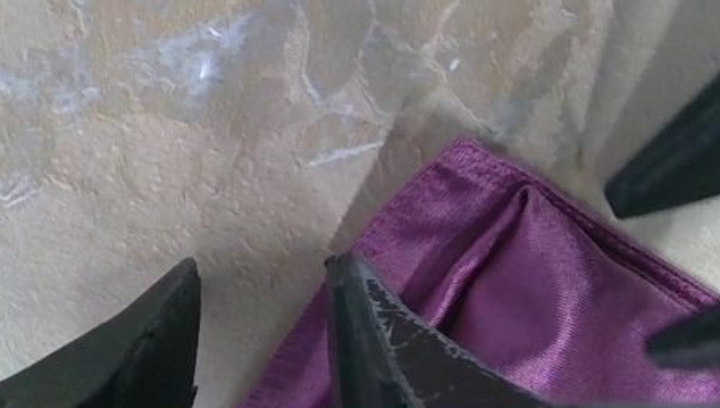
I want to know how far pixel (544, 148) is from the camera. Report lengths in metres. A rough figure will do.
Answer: 0.16 m
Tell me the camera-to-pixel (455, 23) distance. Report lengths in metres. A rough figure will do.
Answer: 0.15 m
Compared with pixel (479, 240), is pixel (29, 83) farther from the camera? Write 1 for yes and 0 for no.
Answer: 0
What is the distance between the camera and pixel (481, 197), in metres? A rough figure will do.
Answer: 0.16 m
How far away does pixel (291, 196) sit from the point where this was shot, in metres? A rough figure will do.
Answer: 0.15 m
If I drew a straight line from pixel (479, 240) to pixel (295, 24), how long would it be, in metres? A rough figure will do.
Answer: 0.06 m
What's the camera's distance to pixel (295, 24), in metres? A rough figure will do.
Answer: 0.15 m
